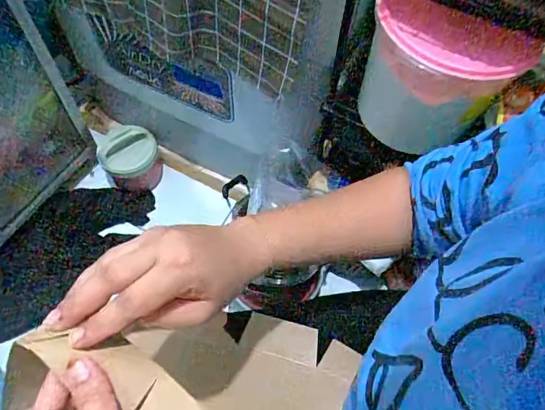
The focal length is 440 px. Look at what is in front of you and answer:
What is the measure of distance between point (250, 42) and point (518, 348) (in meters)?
0.60

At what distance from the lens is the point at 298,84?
0.72 metres

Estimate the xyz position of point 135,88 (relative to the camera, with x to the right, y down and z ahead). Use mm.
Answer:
(-316, -268, 1015)

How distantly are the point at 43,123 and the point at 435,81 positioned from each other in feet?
2.74

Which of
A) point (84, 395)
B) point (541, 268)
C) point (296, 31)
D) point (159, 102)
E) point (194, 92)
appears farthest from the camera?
point (159, 102)

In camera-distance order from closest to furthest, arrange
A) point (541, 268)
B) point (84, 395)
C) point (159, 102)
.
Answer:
point (541, 268)
point (84, 395)
point (159, 102)

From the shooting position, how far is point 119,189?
3.693 ft

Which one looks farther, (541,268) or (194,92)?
(194,92)

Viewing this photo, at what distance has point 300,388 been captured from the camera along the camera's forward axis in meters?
0.47

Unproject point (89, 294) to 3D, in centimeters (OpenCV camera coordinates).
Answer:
(-11.7, 5.7, 28.2)

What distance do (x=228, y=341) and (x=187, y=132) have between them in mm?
671

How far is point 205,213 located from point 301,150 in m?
0.69

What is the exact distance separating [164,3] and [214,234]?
53.3cm

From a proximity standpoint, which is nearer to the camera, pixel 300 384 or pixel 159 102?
pixel 300 384

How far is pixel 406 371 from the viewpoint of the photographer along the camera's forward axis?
0.33 metres

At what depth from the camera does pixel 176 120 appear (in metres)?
1.04

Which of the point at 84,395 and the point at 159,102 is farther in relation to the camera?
the point at 159,102

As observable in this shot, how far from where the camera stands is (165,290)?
0.937ft

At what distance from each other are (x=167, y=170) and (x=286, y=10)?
77.3cm

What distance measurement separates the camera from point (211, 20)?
707 millimetres

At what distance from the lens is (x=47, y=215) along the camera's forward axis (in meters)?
1.08

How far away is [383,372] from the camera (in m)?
0.36

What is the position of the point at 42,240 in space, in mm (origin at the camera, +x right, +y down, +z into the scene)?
(-567, 86, 1088)
